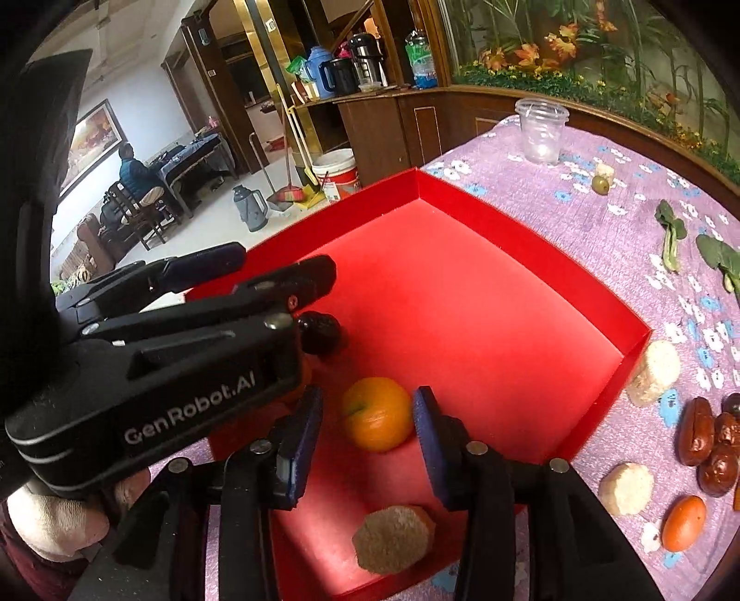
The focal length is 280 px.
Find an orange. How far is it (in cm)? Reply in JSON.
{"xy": [378, 413], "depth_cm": 12.2}
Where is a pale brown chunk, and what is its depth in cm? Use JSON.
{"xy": [393, 539], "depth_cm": 9.0}
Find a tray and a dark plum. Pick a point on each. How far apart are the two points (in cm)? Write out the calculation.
Tray: at (532, 259), depth ≈ 17.3 cm
Dark plum: at (319, 332), depth ≈ 16.8 cm
Gap in the image plane ≈ 15.4 cm
Depth gap = 17.3 - 16.8 = 0.5 cm
Distance = √(gap in the image plane² + depth gap²) = √(15.4² + 0.5²) = 15.4 cm
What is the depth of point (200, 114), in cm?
286.3
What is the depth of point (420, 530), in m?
0.090
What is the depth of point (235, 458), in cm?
6.9
